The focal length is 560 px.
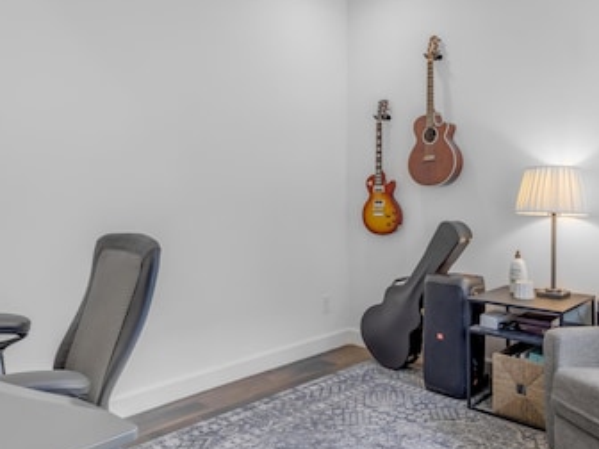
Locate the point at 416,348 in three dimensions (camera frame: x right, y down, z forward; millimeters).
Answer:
(704, 733, 3346)

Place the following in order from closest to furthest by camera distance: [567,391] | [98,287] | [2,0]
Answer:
1. [98,287]
2. [567,391]
3. [2,0]

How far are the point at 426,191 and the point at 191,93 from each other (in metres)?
1.55

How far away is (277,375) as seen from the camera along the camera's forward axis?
3397 millimetres

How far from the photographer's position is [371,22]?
3.75 m

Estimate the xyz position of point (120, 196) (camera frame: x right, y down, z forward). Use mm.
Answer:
(-873, -142, 2818)

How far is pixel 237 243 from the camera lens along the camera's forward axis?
10.9 feet

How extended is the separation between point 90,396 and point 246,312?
1.96 m

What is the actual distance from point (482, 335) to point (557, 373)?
2.63 feet

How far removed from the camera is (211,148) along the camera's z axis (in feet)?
10.4

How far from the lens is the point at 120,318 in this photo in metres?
1.46

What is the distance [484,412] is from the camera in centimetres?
270

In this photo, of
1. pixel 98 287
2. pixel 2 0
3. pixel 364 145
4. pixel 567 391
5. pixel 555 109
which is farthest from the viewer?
pixel 364 145

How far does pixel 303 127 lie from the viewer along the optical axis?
12.0 ft

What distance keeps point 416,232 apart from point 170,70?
1.79 metres

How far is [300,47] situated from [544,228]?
1887 mm

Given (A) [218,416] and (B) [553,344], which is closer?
(B) [553,344]

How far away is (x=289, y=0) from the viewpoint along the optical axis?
11.6ft

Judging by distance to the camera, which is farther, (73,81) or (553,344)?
(73,81)

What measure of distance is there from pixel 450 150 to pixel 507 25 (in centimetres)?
77

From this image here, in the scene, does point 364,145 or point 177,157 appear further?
point 364,145

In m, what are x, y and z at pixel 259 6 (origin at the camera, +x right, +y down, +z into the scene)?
(-0.24, -1.33, 3.37)

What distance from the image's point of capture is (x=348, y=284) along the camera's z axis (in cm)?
401
